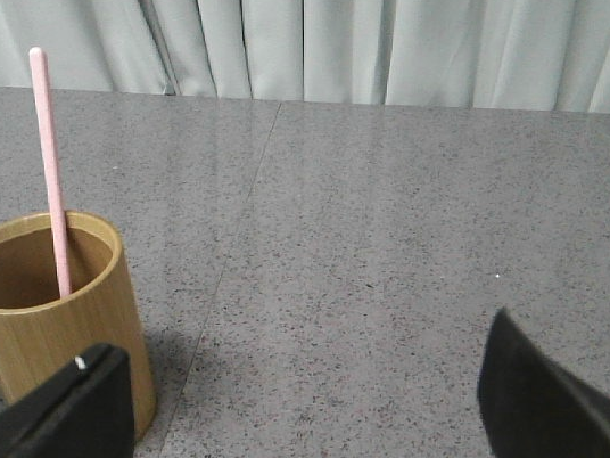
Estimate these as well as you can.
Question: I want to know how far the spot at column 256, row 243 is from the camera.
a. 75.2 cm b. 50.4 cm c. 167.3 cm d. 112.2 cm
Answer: b

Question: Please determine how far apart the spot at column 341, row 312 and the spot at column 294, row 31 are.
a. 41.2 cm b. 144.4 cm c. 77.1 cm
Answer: a

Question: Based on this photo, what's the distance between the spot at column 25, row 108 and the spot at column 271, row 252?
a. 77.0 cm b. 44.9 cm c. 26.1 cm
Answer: b

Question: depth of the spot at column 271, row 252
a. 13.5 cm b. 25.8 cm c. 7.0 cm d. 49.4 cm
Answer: d

